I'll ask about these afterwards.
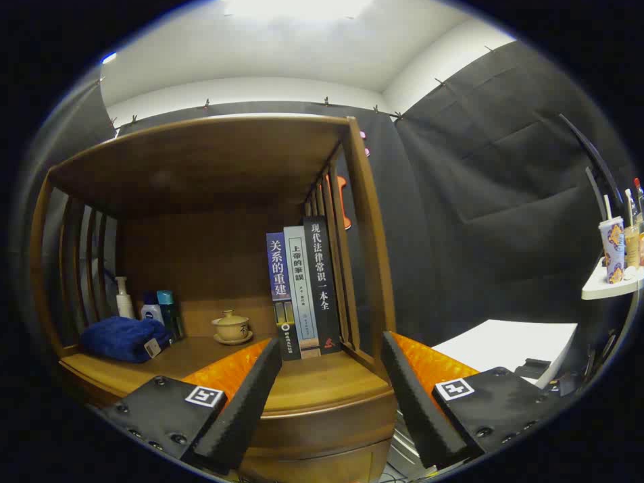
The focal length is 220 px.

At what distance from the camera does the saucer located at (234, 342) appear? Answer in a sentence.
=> The camera is separated from the saucer located at (234, 342) by 43.6 cm.
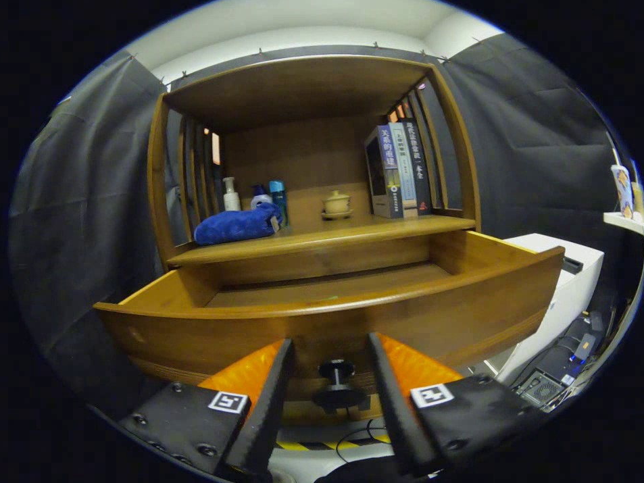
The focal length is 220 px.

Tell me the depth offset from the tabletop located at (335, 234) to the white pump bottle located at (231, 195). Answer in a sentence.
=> From the camera, the white pump bottle located at (231, 195) is more distant than the tabletop located at (335, 234) by 26.6 cm.
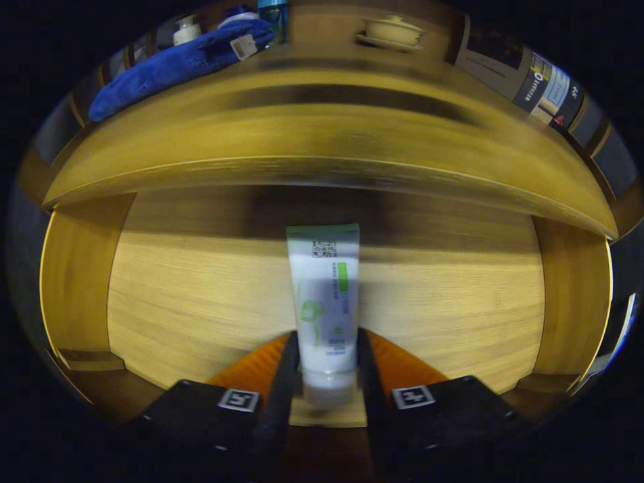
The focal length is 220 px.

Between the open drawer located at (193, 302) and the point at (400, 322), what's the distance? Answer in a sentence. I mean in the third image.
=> The Euclidean distance from the open drawer located at (193, 302) to the point at (400, 322) measures 16.3 cm.
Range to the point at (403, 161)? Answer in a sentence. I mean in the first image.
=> The picture puts the point at (403, 161) at a depth of 132.5 cm.
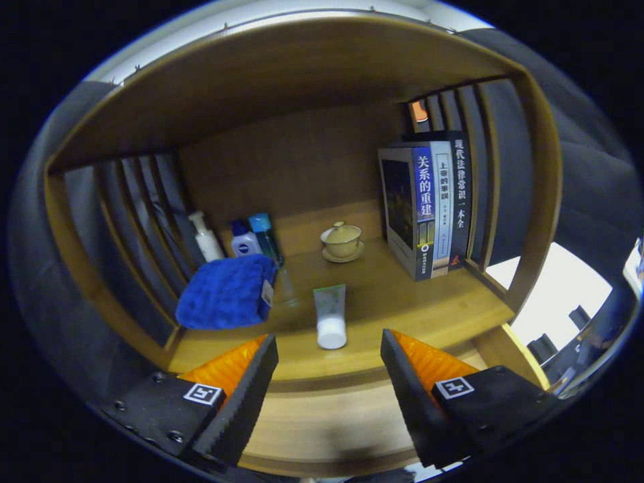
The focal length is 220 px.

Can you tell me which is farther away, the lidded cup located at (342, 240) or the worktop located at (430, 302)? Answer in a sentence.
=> Given the lidded cup located at (342, 240) and the worktop located at (430, 302), the farther one from the lens is the lidded cup.
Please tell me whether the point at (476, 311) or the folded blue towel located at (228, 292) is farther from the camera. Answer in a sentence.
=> Measured from the camera, the farther of the point at (476, 311) and the folded blue towel located at (228, 292) is the folded blue towel located at (228, 292).
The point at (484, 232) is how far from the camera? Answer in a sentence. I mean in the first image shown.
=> By my estimate, the point at (484, 232) is 89.5 cm from the camera.
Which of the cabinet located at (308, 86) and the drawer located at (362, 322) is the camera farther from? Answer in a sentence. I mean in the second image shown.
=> Comparing the cabinet located at (308, 86) with the drawer located at (362, 322), the object at greater depth is the cabinet.
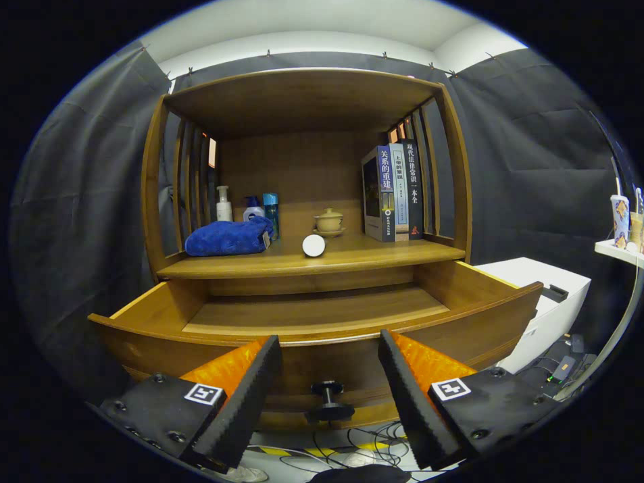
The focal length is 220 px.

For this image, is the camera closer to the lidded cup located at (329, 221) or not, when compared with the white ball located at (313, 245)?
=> no
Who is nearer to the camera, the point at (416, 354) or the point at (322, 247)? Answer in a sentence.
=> Out of the point at (416, 354) and the point at (322, 247), closest to the camera is the point at (416, 354).
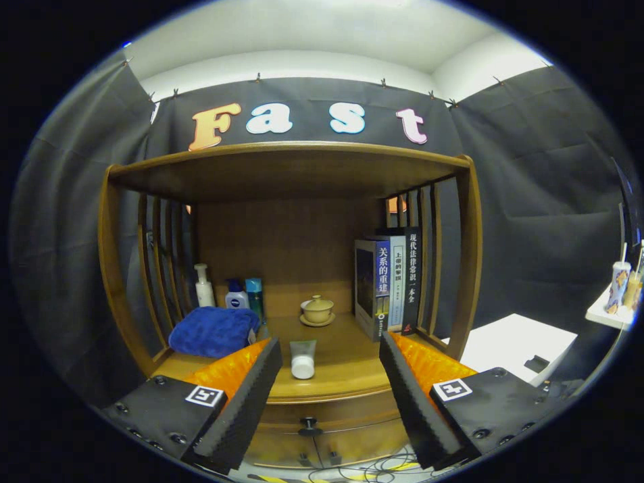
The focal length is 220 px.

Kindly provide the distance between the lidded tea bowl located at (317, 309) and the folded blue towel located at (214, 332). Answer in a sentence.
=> Between the lidded tea bowl located at (317, 309) and the folded blue towel located at (214, 332), the distance is 27.0 cm.
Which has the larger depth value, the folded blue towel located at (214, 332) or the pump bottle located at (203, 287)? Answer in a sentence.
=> Ranking the folded blue towel located at (214, 332) and the pump bottle located at (203, 287) by depth, the farther comes out as the pump bottle.
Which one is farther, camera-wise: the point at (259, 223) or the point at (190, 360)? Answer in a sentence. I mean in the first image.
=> Given the point at (259, 223) and the point at (190, 360), the farther one from the lens is the point at (259, 223).
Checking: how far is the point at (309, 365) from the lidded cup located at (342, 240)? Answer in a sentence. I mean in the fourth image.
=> As the crow flies, the point at (309, 365) to the lidded cup located at (342, 240) is 29.5 cm.
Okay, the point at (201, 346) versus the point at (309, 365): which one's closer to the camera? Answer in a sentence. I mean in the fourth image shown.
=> Weighing the point at (201, 346) against the point at (309, 365) for camera distance, the nearer is the point at (309, 365).
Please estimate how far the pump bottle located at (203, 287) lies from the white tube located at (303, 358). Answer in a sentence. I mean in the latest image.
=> The actual distance between the pump bottle located at (203, 287) and the white tube located at (303, 358) is close to 37.1 cm.
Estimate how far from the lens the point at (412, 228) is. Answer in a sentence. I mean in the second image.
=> From where the picture was taken, the point at (412, 228) is about 34.5 cm away.
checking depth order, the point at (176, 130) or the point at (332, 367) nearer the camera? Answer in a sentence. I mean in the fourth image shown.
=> The point at (176, 130) and the point at (332, 367) differ in depth, and the closer of them is the point at (332, 367).
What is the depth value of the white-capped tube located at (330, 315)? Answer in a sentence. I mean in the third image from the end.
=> The depth of the white-capped tube located at (330, 315) is 30.4 cm.
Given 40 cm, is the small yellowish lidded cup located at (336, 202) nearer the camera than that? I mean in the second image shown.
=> no
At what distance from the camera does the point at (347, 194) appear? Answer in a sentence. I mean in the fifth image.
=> Relative to the camera, the point at (347, 194) sits at a depth of 72.2 cm.
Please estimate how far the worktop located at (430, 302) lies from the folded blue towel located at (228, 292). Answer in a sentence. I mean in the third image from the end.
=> Measured in 3D, the distance from the worktop located at (430, 302) to the folded blue towel located at (228, 292) is 35.0 cm.
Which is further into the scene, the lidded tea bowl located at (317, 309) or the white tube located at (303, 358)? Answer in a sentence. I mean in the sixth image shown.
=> Seen from the camera, of the lidded tea bowl located at (317, 309) and the white tube located at (303, 358) the further one is the lidded tea bowl.
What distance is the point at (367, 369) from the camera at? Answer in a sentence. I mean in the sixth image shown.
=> The point at (367, 369) lies at roughly 34.4 cm from the camera.
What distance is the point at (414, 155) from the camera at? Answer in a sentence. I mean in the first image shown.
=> The point at (414, 155) is at a depth of 131.6 cm.
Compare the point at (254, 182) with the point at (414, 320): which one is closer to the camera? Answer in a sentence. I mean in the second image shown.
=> Out of the point at (254, 182) and the point at (414, 320), closest to the camera is the point at (414, 320).
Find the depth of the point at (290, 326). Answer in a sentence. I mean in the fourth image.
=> From where the picture was taken, the point at (290, 326) is about 33.7 cm away.
